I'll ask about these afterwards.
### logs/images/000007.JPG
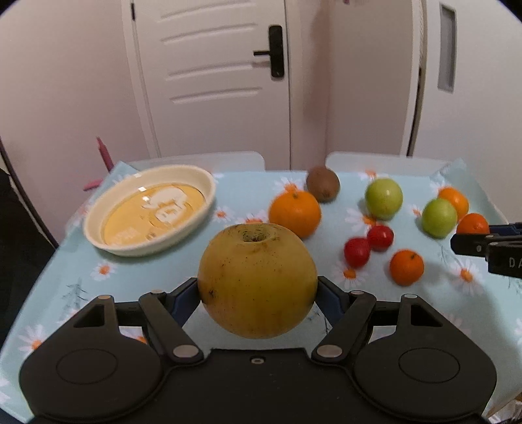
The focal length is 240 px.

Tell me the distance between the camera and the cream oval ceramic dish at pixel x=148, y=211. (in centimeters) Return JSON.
{"result_cm": 33.9}

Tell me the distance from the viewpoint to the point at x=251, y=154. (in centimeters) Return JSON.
{"result_cm": 39.4}

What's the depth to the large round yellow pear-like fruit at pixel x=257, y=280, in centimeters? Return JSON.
{"result_cm": 11.3}

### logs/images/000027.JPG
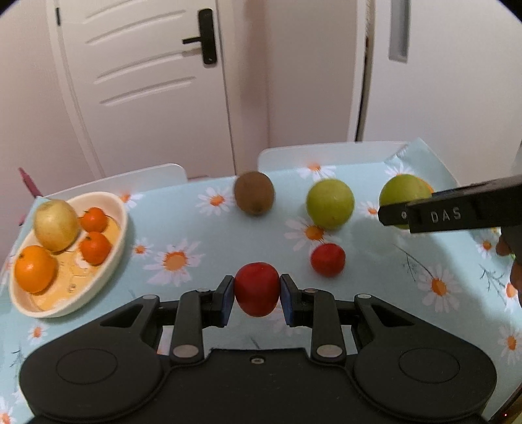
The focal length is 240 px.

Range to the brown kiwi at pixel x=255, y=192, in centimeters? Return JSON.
{"result_cm": 27.8}

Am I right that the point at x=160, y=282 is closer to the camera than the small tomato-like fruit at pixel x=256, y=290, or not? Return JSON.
{"result": false}

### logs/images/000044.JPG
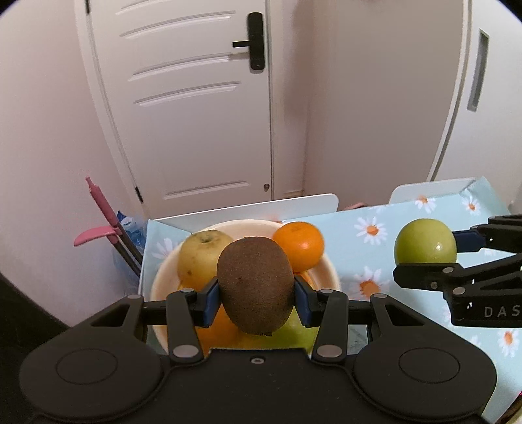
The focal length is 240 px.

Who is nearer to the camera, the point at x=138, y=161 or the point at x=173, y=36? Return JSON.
{"result": "point at x=173, y=36"}

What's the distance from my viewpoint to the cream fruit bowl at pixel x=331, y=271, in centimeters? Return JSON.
{"result_cm": 25.5}

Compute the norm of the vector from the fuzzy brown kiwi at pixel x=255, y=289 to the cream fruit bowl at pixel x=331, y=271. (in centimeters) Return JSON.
{"result_cm": 15.3}

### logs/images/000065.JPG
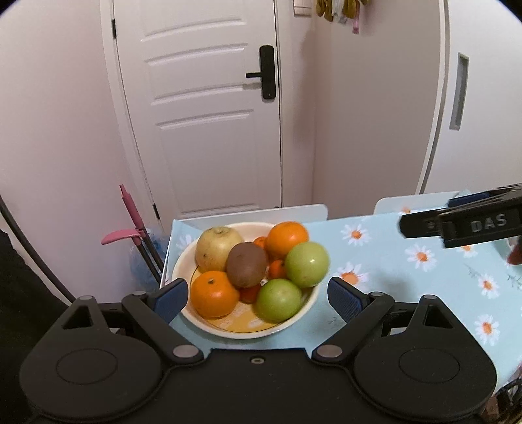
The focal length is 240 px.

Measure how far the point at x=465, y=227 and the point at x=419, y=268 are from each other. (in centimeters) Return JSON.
{"result_cm": 27.9}

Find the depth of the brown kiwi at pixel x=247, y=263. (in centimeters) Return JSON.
{"result_cm": 28.2}

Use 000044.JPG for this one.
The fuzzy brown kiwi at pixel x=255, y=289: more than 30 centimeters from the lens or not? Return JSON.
{"result": false}

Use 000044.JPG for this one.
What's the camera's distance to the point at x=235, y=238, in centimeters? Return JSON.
{"result_cm": 31.1}

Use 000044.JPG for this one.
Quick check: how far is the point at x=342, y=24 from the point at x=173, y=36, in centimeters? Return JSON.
{"result_cm": 66.9}

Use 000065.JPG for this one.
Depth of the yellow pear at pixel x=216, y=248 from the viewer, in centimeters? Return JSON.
{"result_cm": 31.7}

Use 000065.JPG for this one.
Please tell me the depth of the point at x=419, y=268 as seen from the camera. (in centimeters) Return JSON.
{"result_cm": 34.2}

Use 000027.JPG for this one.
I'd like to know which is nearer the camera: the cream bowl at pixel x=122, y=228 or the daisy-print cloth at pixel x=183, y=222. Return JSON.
{"result": "cream bowl"}

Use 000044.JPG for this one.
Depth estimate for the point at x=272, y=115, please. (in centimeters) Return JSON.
{"result_cm": 109.4}

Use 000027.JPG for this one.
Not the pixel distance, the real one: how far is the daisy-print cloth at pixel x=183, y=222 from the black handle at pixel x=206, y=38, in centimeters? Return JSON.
{"result_cm": 95.9}

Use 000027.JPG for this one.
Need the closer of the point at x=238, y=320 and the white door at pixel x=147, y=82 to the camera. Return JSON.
{"result": "point at x=238, y=320"}

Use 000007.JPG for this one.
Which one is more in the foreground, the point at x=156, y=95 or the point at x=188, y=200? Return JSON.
{"result": "point at x=188, y=200"}

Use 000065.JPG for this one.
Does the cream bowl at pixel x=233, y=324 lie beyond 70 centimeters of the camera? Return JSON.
{"result": false}

